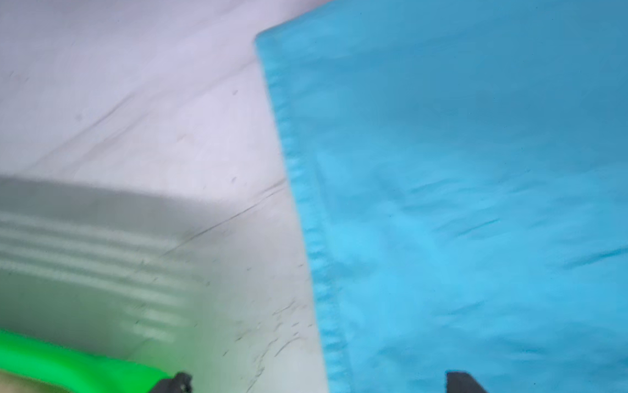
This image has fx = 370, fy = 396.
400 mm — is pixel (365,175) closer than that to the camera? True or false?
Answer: True
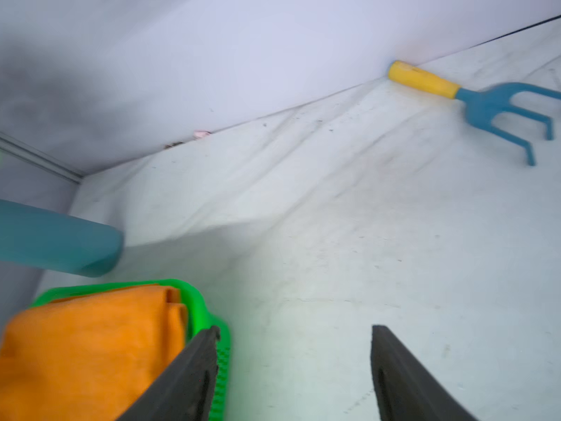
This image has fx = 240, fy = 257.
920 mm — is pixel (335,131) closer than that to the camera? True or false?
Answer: True
